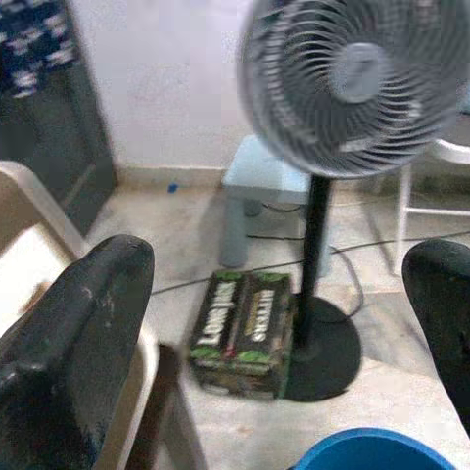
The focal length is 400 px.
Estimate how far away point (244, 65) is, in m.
0.433
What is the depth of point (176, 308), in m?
0.992
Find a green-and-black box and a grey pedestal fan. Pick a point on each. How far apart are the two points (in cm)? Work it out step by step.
Green-and-black box: at (242, 329), depth ≈ 78.9 cm
Grey pedestal fan: at (359, 83), depth ≈ 43.5 cm
Difference in the image plane ≈ 37.8 cm
Depth difference = 78.9 - 43.5 = 35.4 cm
Distance = √(difference in the image plane² + depth difference²) = √(37.8² + 35.4²) = 51.8 cm
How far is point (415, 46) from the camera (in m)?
0.423
